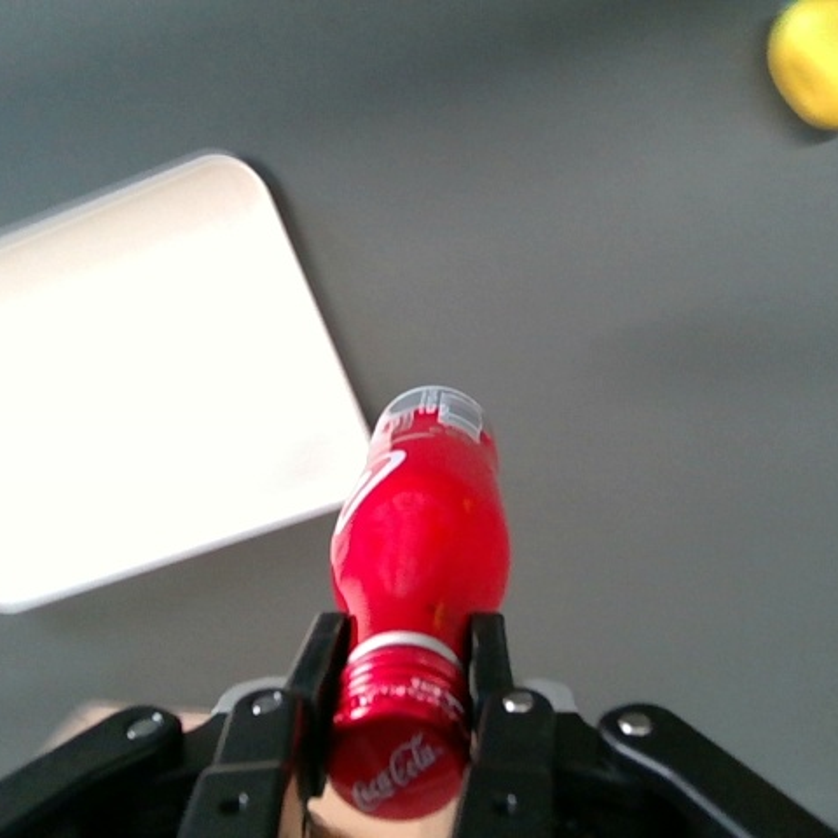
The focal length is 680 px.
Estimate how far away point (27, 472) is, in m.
0.518
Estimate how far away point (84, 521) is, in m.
0.528
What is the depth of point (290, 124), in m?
0.444
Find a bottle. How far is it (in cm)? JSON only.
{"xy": [419, 533], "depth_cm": 15.8}
